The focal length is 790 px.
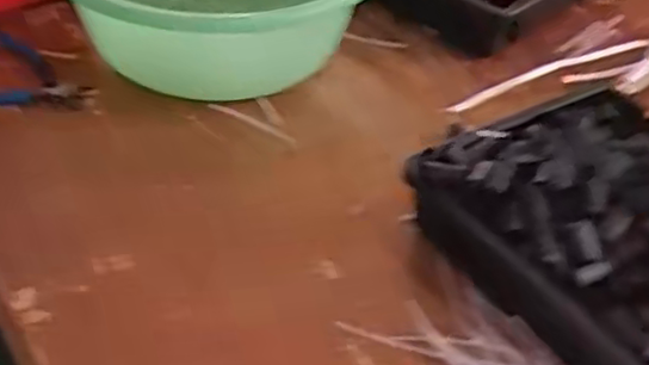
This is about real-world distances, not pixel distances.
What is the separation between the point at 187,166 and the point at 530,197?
286 millimetres

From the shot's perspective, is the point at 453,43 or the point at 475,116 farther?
the point at 453,43

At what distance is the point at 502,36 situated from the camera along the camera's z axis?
83.1 centimetres

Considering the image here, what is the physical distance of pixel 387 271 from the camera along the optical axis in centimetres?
59.9

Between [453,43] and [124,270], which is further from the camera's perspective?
[453,43]

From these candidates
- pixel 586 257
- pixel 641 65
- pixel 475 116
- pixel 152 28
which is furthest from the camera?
pixel 641 65

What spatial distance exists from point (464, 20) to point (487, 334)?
401mm

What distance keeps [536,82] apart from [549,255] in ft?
0.897

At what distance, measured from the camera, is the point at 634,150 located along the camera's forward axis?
0.597 metres

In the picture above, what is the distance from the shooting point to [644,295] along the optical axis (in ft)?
1.716

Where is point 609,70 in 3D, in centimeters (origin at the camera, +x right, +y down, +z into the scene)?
(28.8, -11.3, 79.9)

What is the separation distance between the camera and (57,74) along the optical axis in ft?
2.344

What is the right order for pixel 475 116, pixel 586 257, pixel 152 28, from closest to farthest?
pixel 586 257 < pixel 152 28 < pixel 475 116

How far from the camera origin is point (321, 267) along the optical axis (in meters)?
0.596

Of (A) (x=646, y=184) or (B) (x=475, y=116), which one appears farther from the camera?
(B) (x=475, y=116)

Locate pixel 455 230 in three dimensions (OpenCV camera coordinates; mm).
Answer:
(95, 35, 575)

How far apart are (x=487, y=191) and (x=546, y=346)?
115mm

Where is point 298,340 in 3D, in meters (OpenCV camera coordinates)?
(-0.018, 0.110, 0.550)

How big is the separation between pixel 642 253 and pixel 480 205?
4.57 inches

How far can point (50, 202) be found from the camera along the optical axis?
61.2 cm

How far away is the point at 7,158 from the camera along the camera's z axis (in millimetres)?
654

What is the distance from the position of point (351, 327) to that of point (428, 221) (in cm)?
10.0

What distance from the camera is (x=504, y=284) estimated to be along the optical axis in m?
0.559
